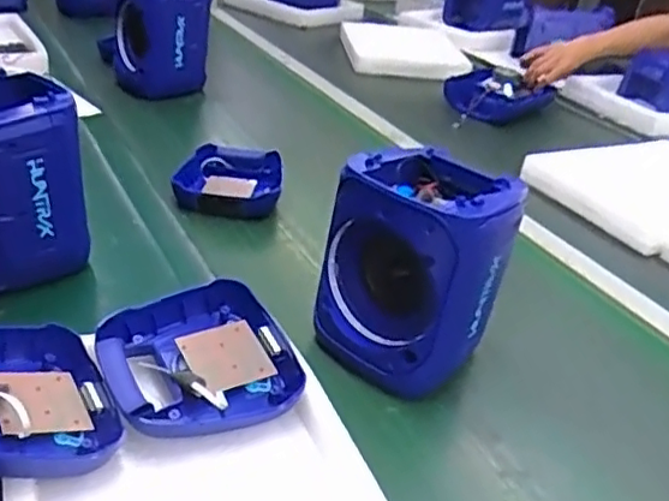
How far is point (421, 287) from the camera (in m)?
0.699
